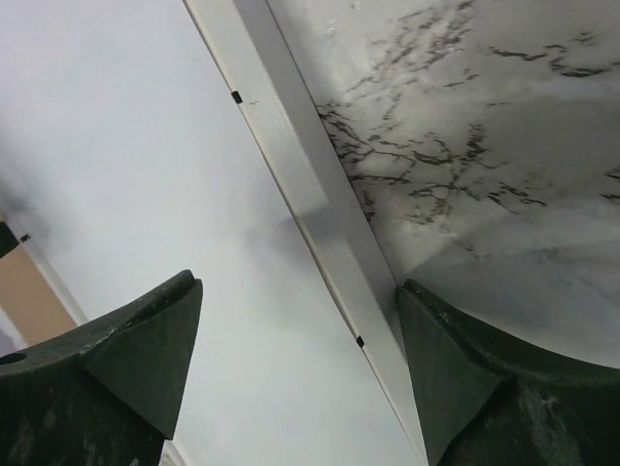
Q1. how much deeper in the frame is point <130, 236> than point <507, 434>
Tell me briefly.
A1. I'd say 7.3 inches.

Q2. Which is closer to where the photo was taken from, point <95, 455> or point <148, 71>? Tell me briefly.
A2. It's point <95, 455>.

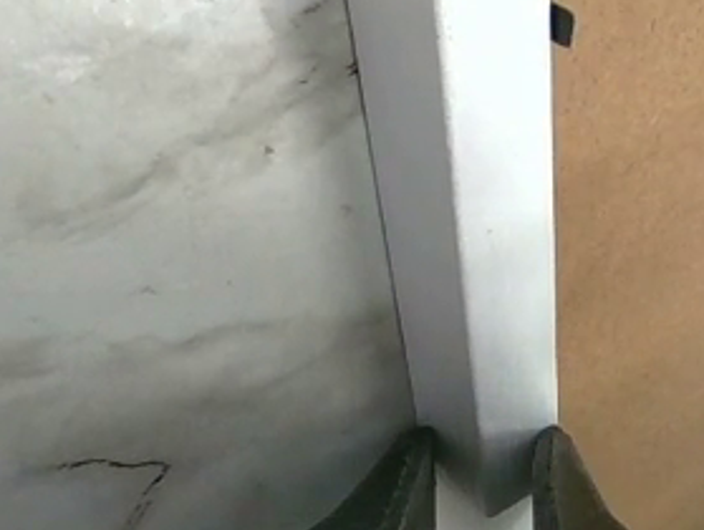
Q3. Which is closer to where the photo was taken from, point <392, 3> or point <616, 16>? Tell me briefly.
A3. It's point <392, 3>.

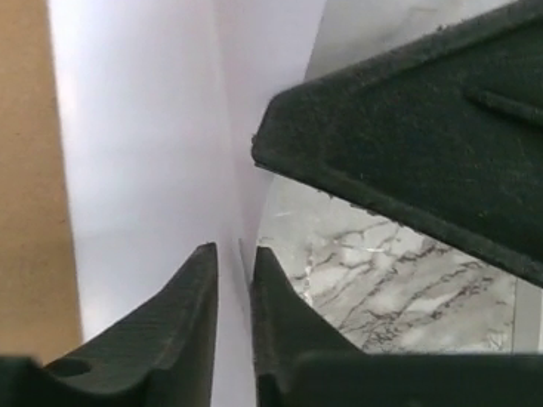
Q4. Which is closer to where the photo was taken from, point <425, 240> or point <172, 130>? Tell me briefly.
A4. It's point <172, 130>.

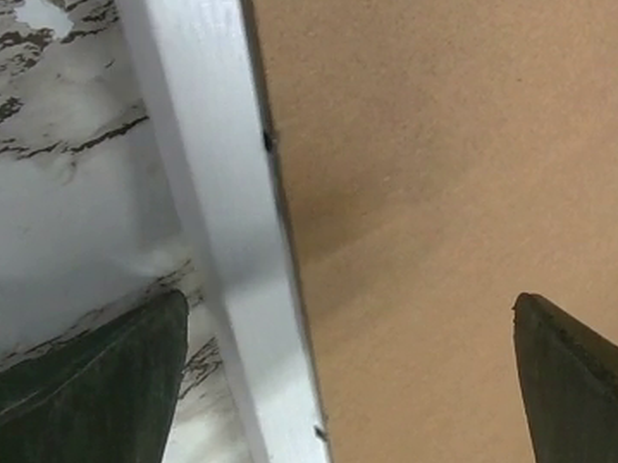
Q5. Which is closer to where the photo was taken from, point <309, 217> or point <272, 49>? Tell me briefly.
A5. It's point <272, 49>.

